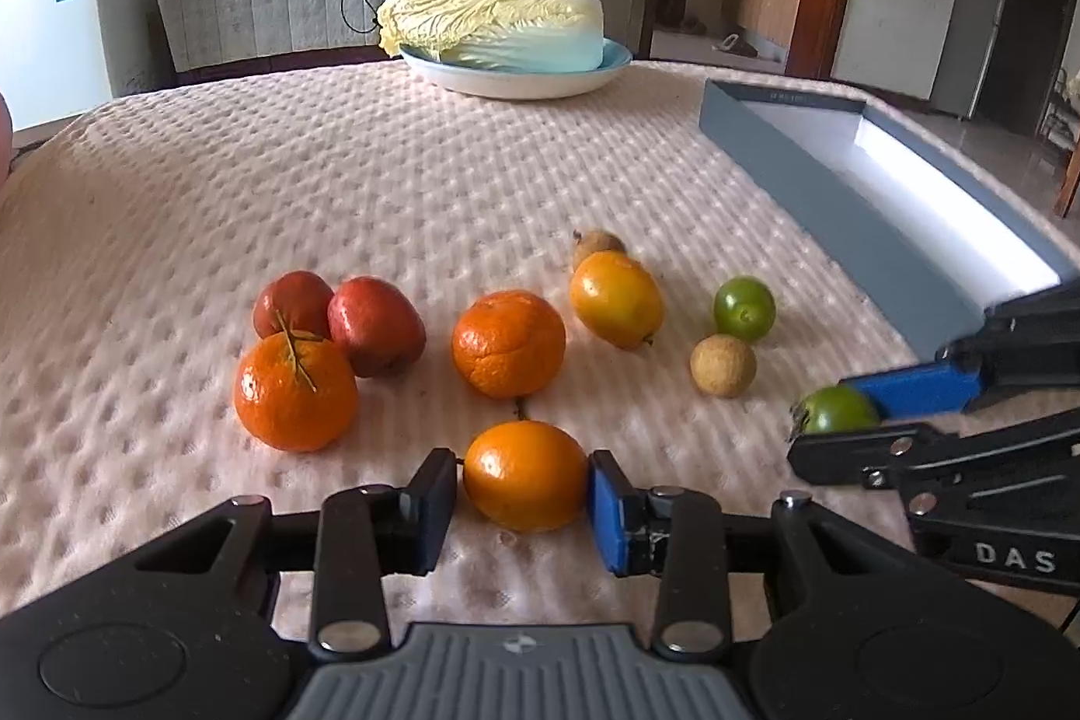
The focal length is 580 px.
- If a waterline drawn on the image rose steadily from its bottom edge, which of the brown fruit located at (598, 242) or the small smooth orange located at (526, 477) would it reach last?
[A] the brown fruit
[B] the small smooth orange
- [A] the brown fruit
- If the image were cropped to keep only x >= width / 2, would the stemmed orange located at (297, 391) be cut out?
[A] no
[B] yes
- [B] yes
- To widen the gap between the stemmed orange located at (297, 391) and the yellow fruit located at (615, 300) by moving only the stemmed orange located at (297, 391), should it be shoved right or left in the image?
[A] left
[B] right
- [A] left
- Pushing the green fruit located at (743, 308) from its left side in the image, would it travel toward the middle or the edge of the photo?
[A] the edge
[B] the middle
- [A] the edge
